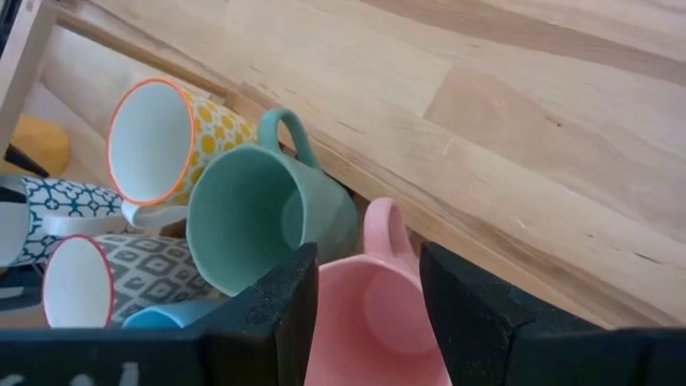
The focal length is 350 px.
Scanning the photo from top to bottom, which of the pink mug @ 375,346 or the blue-and-white patterned mug @ 54,208 would you reach last? The pink mug.
Using pixel coordinates with the origin at the top-left corner, does the pink mug @ 375,346 have a smaller x value than the blue-and-white patterned mug @ 54,208? No.
In image coordinates where y increases downward, which object has the bigger y value: the handle @ 274,116 or the blue-and-white patterned mug @ 54,208? The blue-and-white patterned mug.
To move the blue-and-white patterned mug @ 54,208 farther from the frame's centre, would a left or right pan of the camera help? Right.
